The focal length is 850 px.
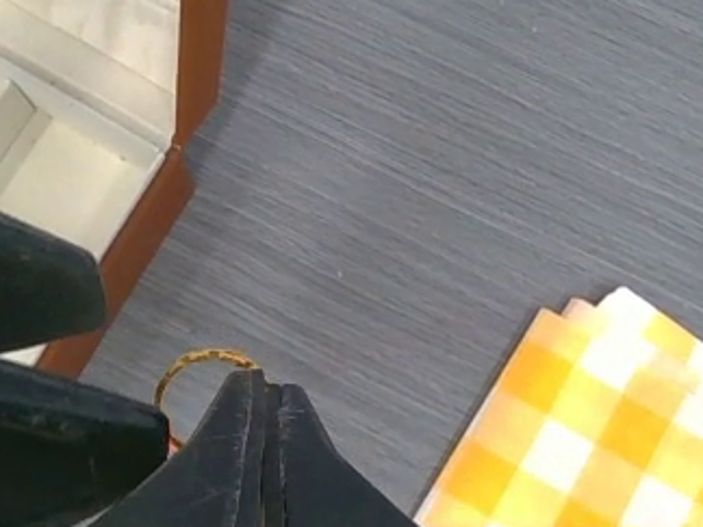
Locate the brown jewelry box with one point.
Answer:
(215,18)

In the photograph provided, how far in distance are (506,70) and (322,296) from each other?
14.2cm

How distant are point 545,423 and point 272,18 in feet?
0.754

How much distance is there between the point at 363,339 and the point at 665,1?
224 mm

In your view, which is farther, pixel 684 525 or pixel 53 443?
pixel 684 525

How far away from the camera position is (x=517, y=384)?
38.4 centimetres

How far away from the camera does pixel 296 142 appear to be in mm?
405

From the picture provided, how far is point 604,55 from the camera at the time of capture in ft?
1.397

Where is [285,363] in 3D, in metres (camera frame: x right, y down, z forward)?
(-0.031, 0.046, 0.385)

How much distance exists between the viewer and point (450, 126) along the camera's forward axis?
0.413m

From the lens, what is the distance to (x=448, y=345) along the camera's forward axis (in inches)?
15.48

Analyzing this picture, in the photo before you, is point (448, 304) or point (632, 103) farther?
point (632, 103)

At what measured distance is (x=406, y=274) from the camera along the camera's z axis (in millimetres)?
398

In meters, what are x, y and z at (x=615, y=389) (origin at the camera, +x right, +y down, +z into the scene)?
(0.117, 0.057, 0.389)

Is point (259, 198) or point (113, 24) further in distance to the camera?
point (259, 198)

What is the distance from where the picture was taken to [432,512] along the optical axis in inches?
14.69

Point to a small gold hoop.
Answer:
(202, 356)

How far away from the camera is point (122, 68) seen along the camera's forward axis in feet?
1.122

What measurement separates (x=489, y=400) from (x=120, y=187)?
0.194m
